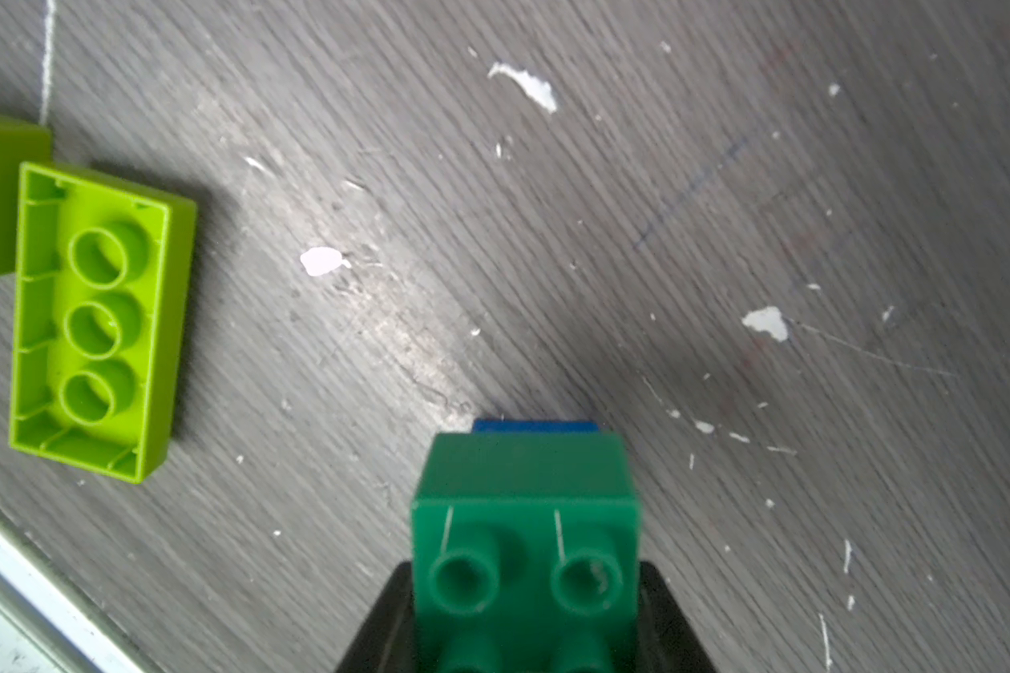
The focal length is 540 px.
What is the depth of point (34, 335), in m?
0.12
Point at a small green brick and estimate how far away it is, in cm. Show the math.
Pixel: (107, 235)
Endpoints: (76, 466), (111, 176)
Apparent span = √((111 − 76)² + (466 − 176)²) = 292 px
Physical span ≈ 6.6 cm
Depth = focal length × physical span ÷ apparent span = 540 × 6.6 ÷ 292 = 12.2 cm
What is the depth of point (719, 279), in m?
0.12
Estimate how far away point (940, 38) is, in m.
0.11
